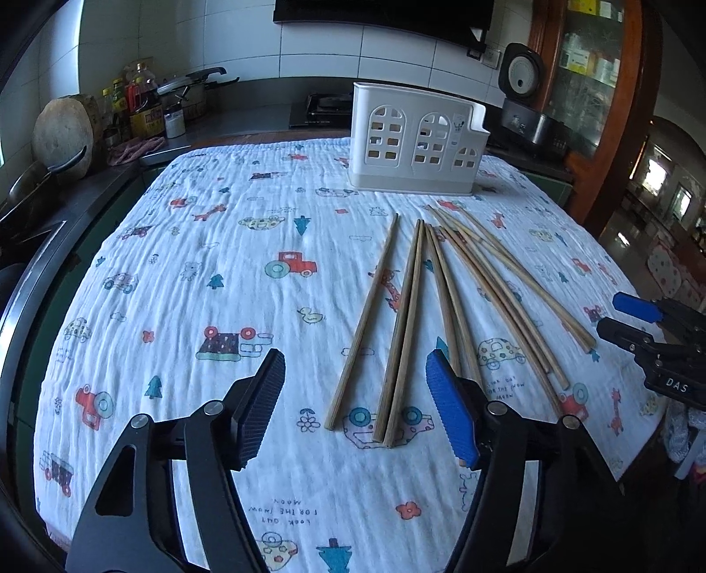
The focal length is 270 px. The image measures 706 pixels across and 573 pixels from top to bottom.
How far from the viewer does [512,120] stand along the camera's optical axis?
0.837 metres

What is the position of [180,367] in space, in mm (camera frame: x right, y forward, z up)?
(-124, 157, -58)

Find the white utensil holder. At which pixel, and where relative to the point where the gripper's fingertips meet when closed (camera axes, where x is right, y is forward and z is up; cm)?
(415, 141), offset (7.5, 17.4, 21.6)

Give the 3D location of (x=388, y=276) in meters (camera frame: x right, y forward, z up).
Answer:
(0.029, 0.238, 0.007)

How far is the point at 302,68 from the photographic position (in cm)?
83.4

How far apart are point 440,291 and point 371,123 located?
0.708 feet

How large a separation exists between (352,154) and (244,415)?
0.338 meters

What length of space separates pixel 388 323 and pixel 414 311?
0.071 ft

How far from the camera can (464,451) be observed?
0.217ft

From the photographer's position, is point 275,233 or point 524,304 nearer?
point 524,304

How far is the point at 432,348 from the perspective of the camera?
0.190m

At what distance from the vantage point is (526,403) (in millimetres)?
158

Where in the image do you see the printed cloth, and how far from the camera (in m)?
[221, 273], 0.222 m

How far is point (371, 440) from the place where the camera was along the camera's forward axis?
0.140 m

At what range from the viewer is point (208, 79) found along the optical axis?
68.4 centimetres

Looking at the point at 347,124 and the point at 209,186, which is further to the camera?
the point at 347,124

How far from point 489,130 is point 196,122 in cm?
122.1

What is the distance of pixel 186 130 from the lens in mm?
652
